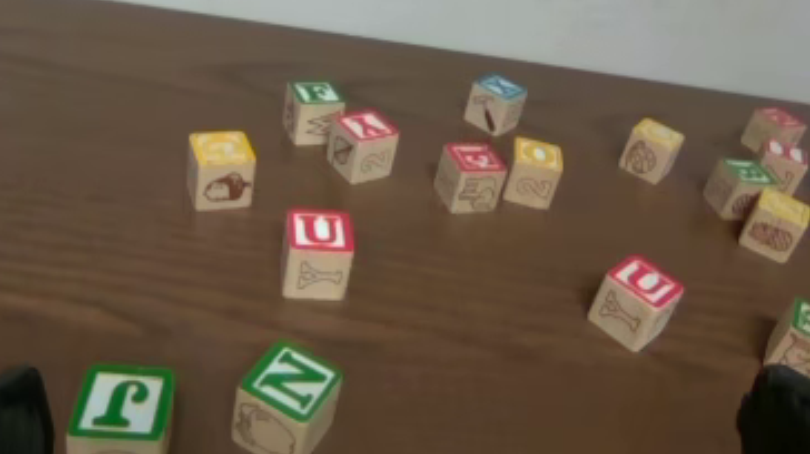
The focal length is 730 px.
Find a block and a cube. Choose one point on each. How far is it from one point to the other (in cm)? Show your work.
Block: pixel (288, 392), depth ≈ 25.9 cm
Cube: pixel (639, 294), depth ≈ 34.5 cm
Gap in the image plane ≈ 15.7 cm
Depth gap = 34.5 - 25.9 = 8.6 cm
Total distance = √(gap in the image plane² + depth gap²) = √(15.7² + 8.6²) = 17.9 cm
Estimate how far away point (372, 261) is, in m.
0.377
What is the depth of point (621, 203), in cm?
47.2
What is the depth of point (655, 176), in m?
0.499
